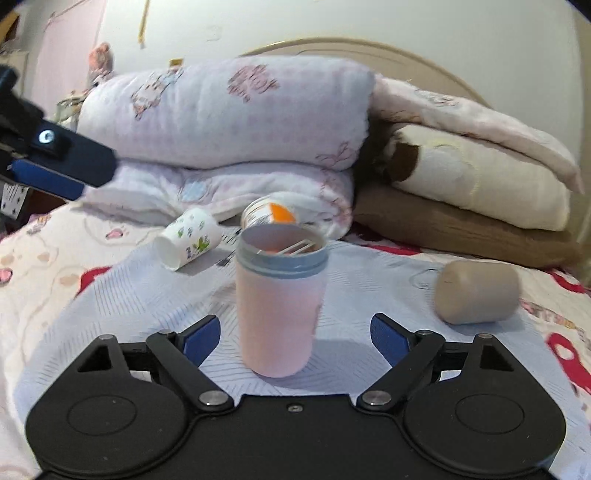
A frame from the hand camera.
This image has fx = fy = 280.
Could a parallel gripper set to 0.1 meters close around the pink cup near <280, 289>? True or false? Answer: true
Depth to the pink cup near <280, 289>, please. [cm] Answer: Roughly 16.4 centimeters.
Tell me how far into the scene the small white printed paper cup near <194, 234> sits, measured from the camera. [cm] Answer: The camera is 34.7 centimeters from the small white printed paper cup near <194, 234>.
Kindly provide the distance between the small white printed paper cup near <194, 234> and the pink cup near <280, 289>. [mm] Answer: About 226 millimeters apart.
